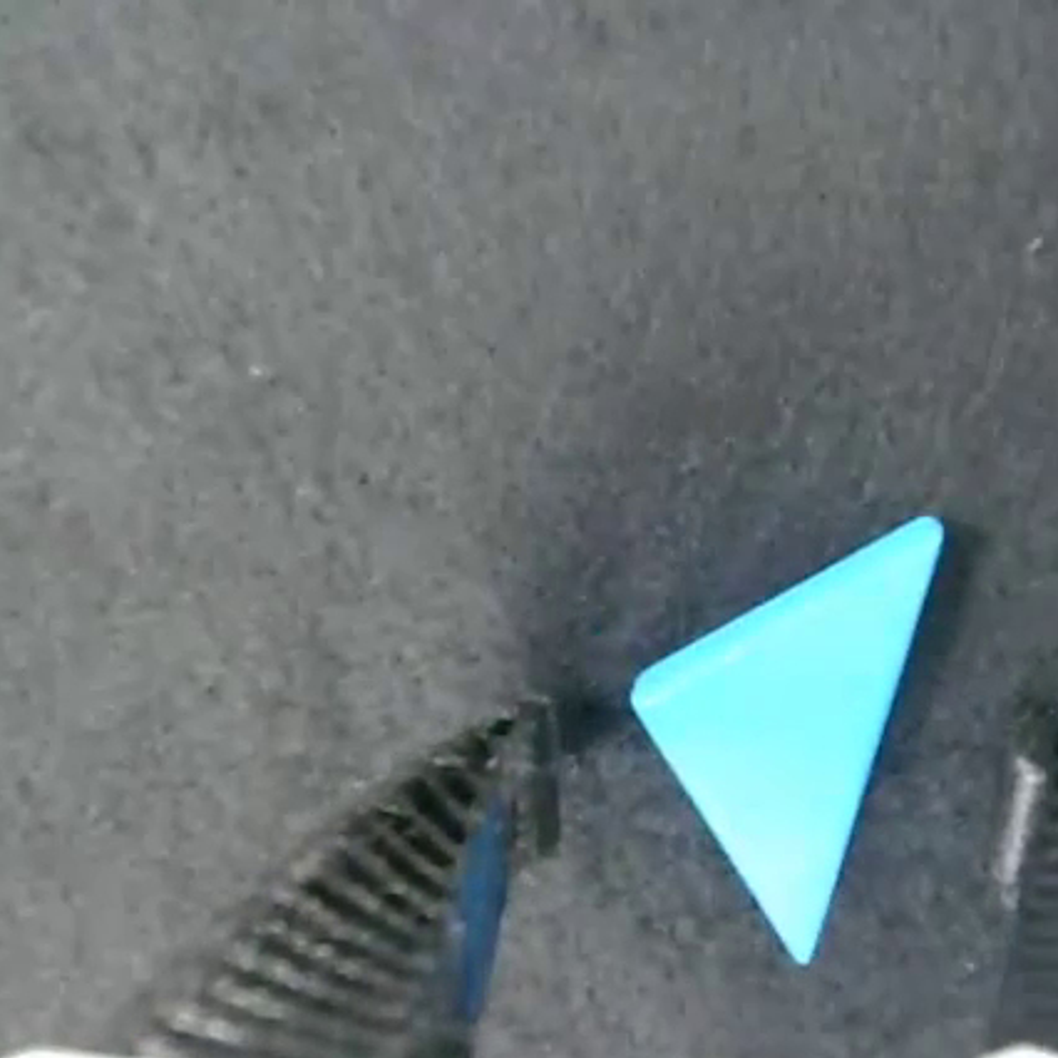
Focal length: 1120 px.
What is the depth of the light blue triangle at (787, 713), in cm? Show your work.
Physical size ≈ 2.4 cm
Opposite edges: (649, 667), (879, 744)
Apparent size = √((879 − 649)² + (744 − 667)²) = 243 px
Depth = focal length × physical size ÷ apparent size = 1120 × 2.4 ÷ 243 = 11.1 cm
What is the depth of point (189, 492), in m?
0.117
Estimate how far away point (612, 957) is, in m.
0.127
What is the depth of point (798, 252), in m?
0.104
